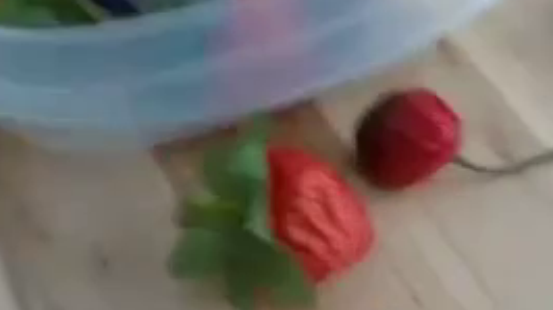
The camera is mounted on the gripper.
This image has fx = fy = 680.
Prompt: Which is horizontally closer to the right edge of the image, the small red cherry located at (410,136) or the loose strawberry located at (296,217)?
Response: the small red cherry

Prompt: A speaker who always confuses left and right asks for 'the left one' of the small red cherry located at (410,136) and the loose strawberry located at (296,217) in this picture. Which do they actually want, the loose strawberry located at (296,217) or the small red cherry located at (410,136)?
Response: the small red cherry

